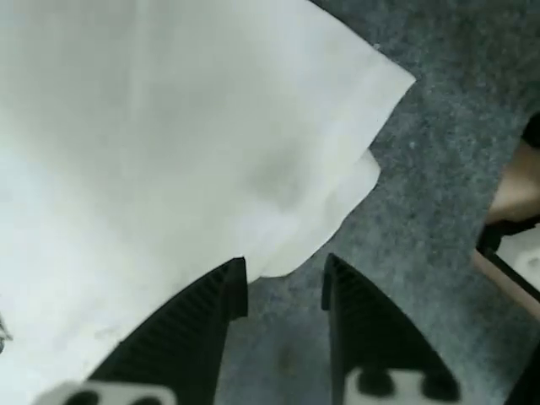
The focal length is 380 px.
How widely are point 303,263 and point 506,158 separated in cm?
10.0

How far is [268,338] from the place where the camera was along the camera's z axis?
20.1 centimetres

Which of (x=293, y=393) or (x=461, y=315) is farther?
(x=293, y=393)

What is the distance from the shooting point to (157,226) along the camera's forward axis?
0.18 metres

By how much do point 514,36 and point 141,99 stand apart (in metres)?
0.15

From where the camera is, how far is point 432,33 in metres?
0.15

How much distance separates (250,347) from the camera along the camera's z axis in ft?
0.67

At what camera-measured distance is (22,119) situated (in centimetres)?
16.1

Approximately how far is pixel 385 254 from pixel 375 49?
9.2 cm

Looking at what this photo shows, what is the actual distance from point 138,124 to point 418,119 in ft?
0.39

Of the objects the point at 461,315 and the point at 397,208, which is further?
the point at 461,315

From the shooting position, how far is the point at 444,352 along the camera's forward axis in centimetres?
20.4

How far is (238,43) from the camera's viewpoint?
0.15 m

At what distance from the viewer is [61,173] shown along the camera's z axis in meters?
0.17

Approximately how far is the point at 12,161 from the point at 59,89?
4.1 centimetres

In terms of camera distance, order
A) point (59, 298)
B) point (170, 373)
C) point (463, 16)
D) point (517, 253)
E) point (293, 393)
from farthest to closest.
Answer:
point (293, 393), point (59, 298), point (517, 253), point (463, 16), point (170, 373)

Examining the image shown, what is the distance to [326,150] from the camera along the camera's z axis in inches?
6.48

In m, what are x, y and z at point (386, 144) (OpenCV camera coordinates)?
(0.051, -0.025, 0.163)

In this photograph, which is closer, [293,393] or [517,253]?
[517,253]

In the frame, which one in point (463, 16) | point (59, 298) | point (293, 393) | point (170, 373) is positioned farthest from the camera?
point (293, 393)

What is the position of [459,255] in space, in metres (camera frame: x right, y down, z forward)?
(0.090, 0.025, 0.181)

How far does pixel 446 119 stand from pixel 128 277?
0.533ft

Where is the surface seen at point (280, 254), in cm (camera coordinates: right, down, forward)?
(0.6, 2.5, 18.3)
